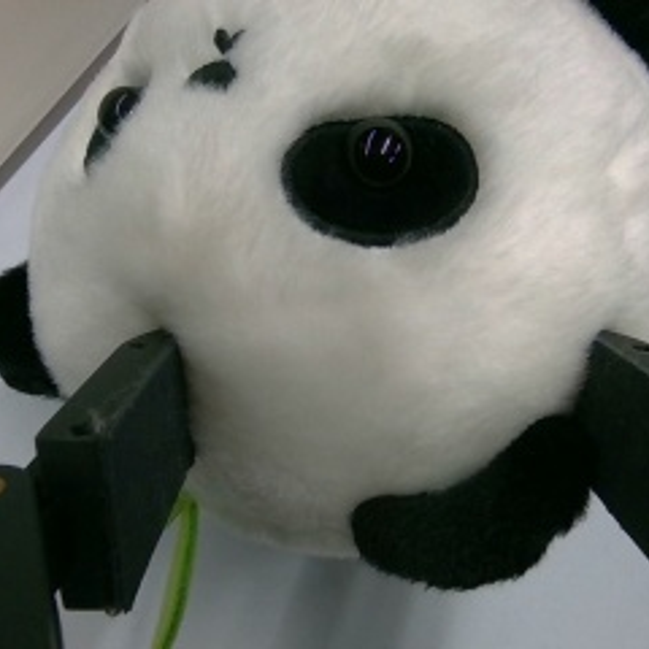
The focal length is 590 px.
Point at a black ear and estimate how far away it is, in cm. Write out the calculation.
Position in the image: (482, 520)
Opposite edges: (466, 479), (511, 577)
Size in the image = √((511 − 466)² + (577 − 479)²) = 108 px
Actual size ≈ 1.8 cm
Depth = focal length × actual size / size in the image = 590 × 1.8 / 108 = 9.8 cm
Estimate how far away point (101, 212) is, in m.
0.098
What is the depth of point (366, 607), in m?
0.157
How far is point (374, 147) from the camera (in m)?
0.090
